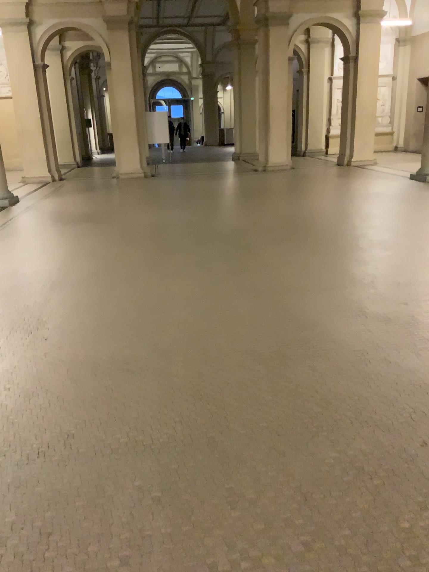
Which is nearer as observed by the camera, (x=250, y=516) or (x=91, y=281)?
(x=250, y=516)

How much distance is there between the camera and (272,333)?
137 inches

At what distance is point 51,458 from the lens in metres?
2.25

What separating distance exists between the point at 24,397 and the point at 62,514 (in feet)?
3.31

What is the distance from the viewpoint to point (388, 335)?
3363 millimetres

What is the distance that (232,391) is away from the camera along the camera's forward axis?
2762 mm

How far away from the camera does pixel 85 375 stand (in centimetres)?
299

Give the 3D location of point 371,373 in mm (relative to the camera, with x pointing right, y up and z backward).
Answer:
(955, -567, -2877)

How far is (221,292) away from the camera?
432 cm

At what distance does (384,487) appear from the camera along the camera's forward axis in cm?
201

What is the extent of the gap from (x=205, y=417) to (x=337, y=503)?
32.4 inches

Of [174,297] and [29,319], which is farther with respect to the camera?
[174,297]

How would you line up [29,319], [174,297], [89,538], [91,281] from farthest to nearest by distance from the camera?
[91,281] > [174,297] > [29,319] > [89,538]

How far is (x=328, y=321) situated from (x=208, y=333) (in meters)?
0.93

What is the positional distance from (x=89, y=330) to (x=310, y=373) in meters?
1.72

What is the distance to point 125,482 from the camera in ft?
6.84

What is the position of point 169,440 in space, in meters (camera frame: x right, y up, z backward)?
(-0.22, -0.80, -2.35)

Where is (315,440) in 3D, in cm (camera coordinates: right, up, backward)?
(49, -78, -231)

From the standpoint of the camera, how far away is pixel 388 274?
15.0 feet

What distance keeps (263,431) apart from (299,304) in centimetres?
176

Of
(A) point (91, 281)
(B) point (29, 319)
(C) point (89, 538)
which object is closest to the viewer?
(C) point (89, 538)

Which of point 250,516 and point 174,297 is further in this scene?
point 174,297

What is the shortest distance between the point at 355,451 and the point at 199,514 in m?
0.80
